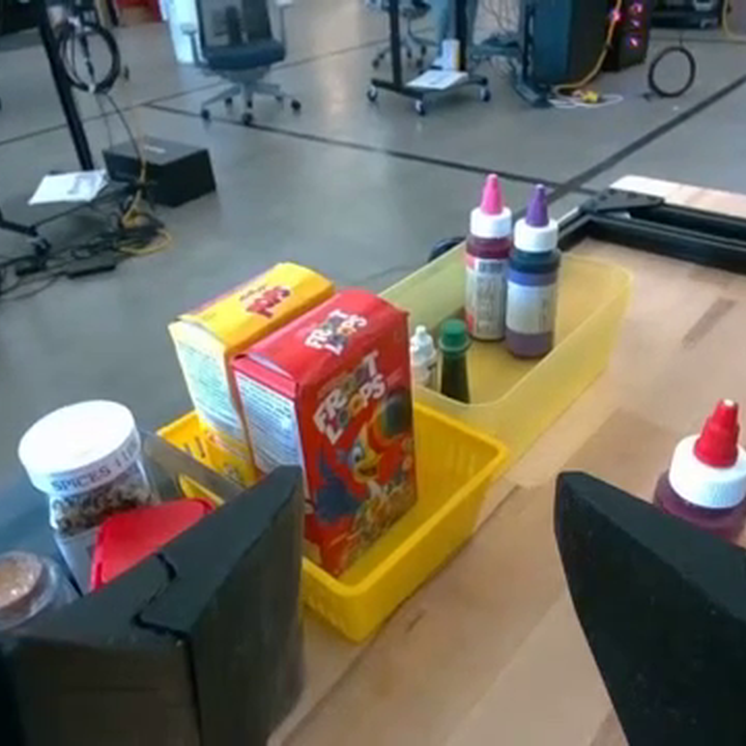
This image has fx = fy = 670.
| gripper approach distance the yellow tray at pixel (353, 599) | 0.123 metres |
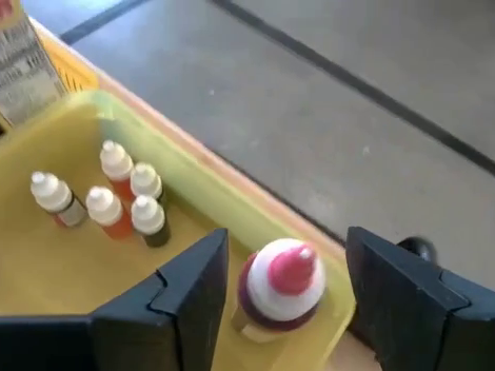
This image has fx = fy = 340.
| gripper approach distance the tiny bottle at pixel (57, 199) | 0.079 metres |
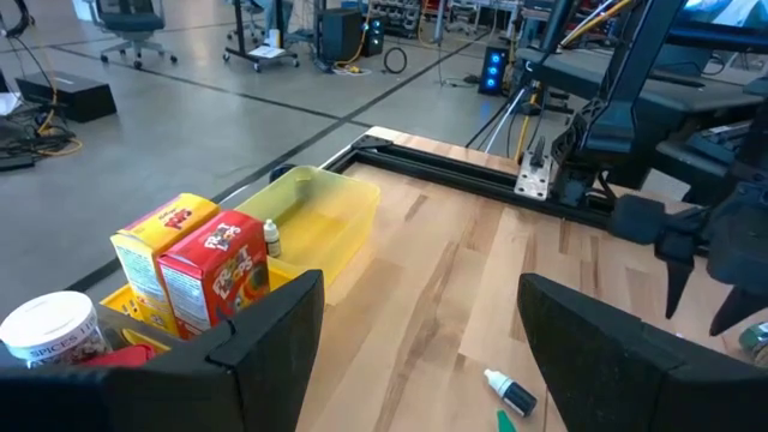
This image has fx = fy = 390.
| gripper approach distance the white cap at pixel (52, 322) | 0.100 metres |
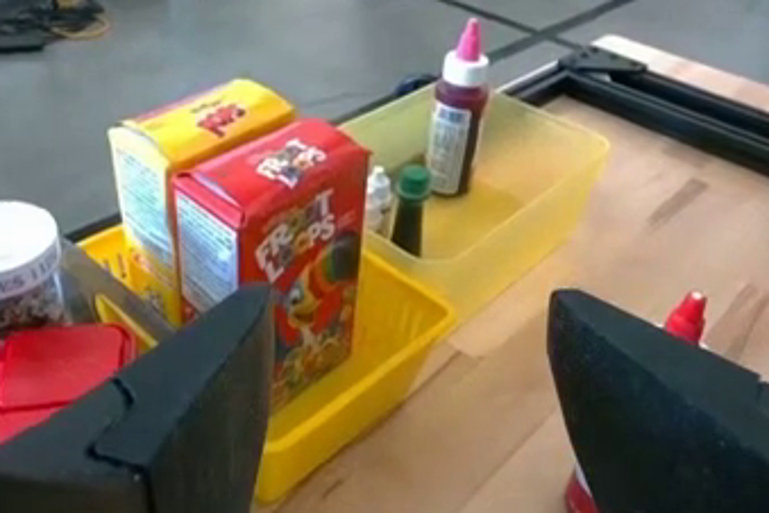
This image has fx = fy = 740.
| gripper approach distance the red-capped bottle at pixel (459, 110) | 0.359 metres |
